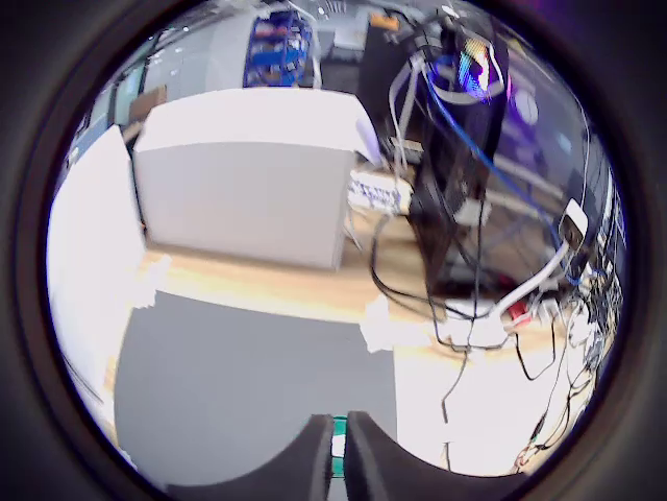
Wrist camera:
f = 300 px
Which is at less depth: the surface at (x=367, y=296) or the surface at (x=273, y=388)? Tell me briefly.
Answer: The surface at (x=273, y=388), I think.
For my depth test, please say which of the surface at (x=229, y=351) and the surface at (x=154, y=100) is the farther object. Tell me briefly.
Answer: Probably the surface at (x=154, y=100).
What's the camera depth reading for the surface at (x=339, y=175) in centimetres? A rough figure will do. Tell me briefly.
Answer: It's about 33 cm away.
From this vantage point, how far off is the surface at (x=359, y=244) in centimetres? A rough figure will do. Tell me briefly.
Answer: Estimated at 49 cm.
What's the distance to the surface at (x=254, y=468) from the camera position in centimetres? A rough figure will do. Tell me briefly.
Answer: It's roughly 21 cm from the lens.
